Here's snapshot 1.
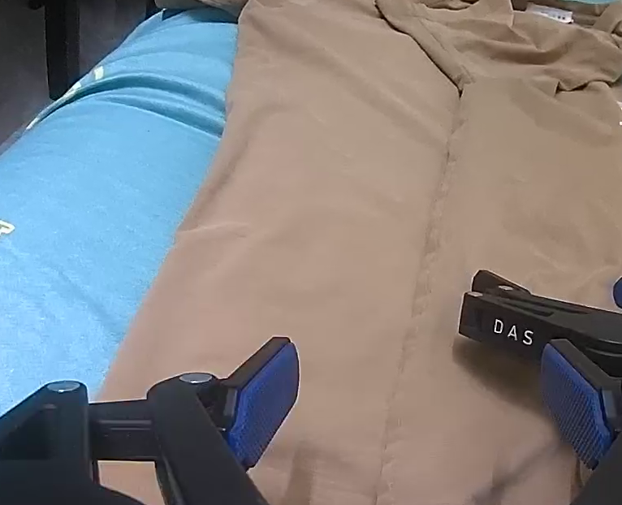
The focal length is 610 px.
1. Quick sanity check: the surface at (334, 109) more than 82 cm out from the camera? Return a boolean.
False
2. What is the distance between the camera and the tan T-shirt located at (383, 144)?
39.7 cm
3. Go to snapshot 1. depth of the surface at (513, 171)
39.9 cm
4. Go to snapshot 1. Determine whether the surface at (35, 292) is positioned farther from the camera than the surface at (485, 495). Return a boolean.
True
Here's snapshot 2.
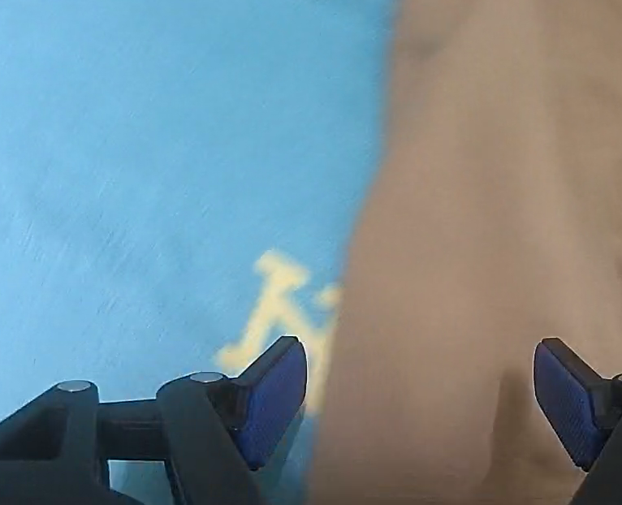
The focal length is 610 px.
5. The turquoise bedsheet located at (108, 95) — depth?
24.0 cm
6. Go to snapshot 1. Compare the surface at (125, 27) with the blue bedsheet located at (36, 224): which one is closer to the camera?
The blue bedsheet located at (36, 224)
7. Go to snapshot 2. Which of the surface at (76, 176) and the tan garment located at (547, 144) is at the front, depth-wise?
The surface at (76, 176)
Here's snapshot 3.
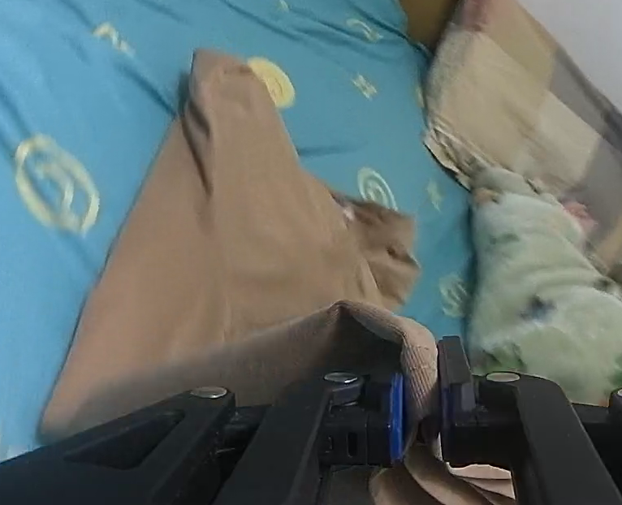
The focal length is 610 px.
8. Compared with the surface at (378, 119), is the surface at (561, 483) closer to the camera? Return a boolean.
True
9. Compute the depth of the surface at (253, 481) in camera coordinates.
7.4 cm
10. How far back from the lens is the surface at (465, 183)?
103.5 cm
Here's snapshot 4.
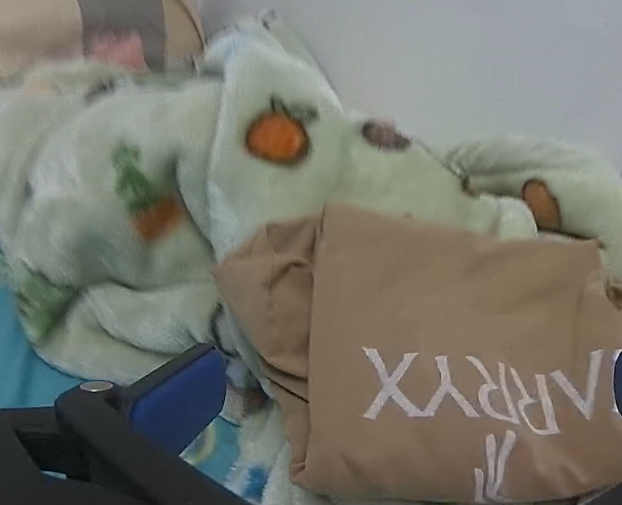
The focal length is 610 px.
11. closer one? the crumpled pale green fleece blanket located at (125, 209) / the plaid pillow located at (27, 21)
The crumpled pale green fleece blanket
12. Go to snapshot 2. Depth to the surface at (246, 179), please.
23.7 cm
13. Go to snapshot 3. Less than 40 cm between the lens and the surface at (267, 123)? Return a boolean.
False
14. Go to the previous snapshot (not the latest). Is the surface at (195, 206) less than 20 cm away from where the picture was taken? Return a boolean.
False
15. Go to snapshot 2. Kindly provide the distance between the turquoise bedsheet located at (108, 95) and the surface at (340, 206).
10.8 cm
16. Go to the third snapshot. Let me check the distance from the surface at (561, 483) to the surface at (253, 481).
3.9 cm
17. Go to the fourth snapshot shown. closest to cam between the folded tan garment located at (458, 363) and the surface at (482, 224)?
The folded tan garment located at (458, 363)
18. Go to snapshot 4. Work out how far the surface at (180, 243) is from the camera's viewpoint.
48.0 cm
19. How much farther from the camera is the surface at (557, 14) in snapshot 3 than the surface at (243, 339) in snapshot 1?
91.2 cm
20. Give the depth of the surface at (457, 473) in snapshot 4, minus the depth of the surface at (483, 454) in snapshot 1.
4.8 cm
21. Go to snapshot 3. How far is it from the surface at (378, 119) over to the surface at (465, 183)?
26.8 cm
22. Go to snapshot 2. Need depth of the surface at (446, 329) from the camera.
22.3 cm
